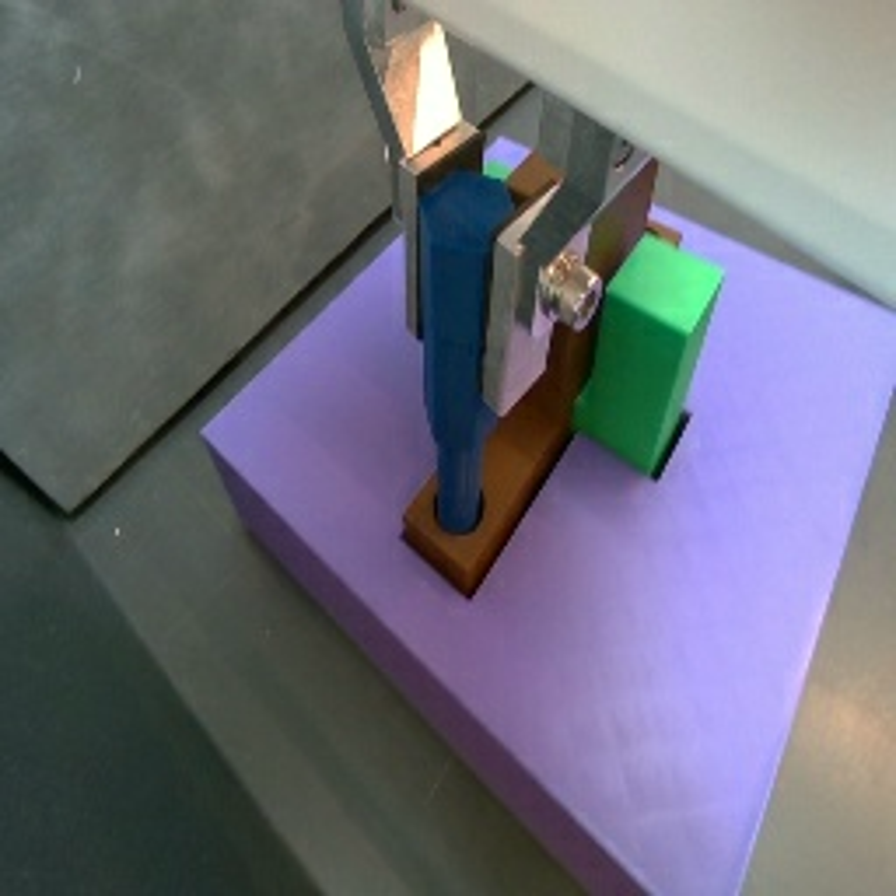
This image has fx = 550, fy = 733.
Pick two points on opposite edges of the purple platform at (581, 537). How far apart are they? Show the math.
True size ≈ 24.2 cm
Edges: (212, 425), (825, 612)
Size in the image = √((825 - 212)² + (612 - 425)²) = 641 px
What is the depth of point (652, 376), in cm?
18.9
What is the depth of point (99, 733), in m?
0.169
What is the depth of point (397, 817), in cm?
21.0
